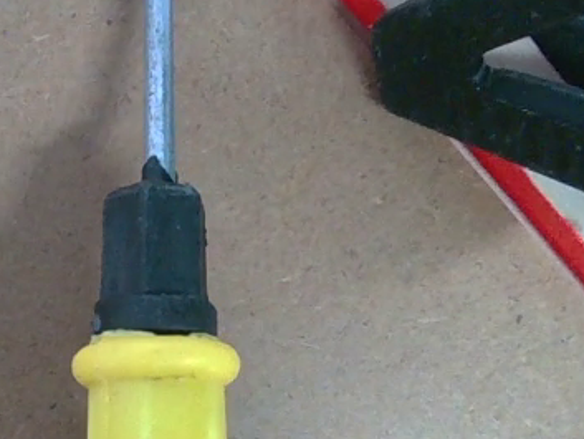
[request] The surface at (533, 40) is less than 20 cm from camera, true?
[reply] yes
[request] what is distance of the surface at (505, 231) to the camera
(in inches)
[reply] 5.0 in
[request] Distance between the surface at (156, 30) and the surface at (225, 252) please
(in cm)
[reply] 3.3 cm
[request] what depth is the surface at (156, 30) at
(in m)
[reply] 0.098 m
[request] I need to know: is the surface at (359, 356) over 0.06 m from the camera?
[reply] yes
